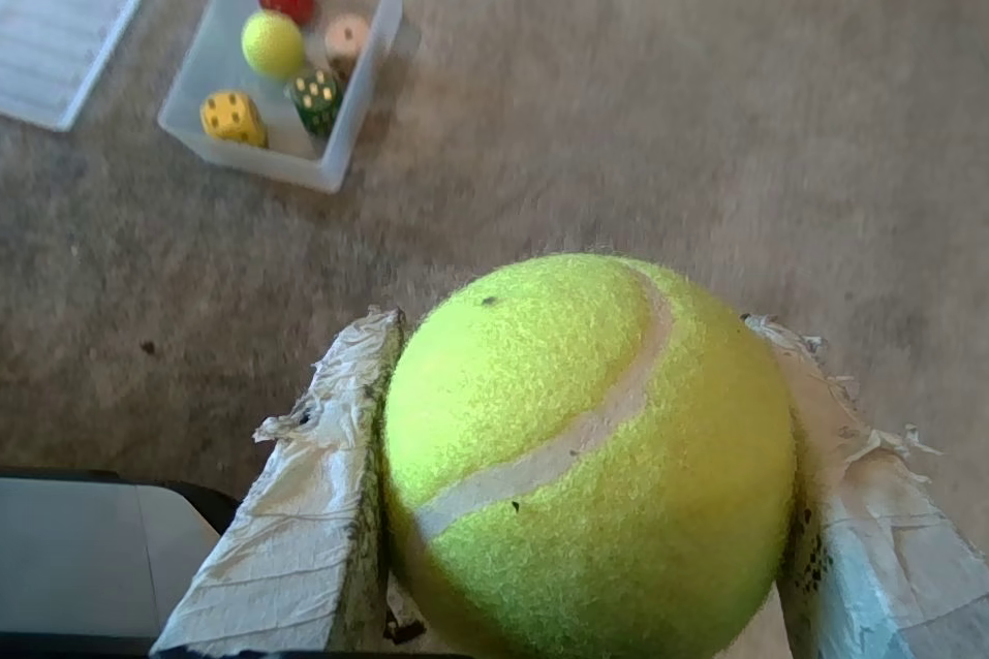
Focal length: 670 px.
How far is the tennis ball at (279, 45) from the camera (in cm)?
72.5
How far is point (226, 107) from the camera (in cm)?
69.2
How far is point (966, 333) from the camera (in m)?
0.707
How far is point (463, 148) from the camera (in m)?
0.744
